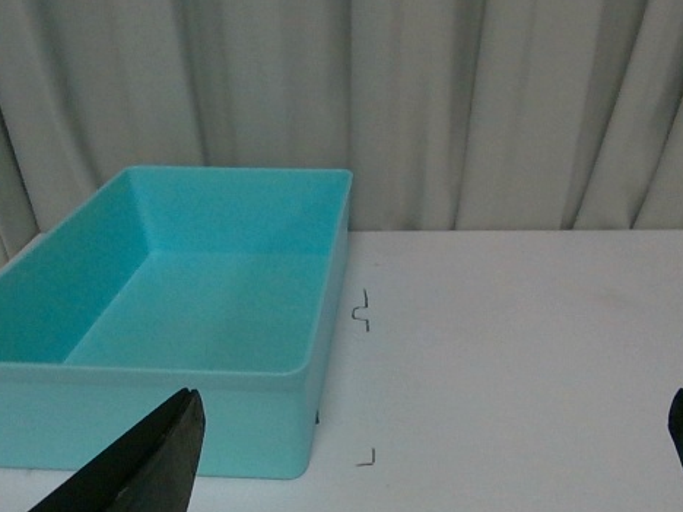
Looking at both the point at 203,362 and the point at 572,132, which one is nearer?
the point at 203,362

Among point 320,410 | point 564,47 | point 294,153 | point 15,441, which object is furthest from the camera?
point 294,153

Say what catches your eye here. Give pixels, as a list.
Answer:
- bin (261, 394)

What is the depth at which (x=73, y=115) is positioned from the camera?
23.45 inches

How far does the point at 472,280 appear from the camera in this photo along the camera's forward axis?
608 mm

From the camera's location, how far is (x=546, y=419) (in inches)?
17.12

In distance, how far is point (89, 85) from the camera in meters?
0.581

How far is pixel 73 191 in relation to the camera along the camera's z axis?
626 millimetres

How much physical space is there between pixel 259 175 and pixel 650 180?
0.423m

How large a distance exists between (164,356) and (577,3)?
0.484 metres

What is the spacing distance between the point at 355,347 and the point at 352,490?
0.483 ft

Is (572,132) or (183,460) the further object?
(572,132)

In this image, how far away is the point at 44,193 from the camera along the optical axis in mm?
630

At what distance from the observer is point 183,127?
592 mm

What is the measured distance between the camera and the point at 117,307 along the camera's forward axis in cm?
56.7

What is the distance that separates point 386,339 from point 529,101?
0.274 metres

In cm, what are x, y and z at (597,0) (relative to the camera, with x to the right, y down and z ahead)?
(23.3, -23.2, 51.9)

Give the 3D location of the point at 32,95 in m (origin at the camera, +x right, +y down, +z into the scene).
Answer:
(-0.294, -0.153, 0.574)
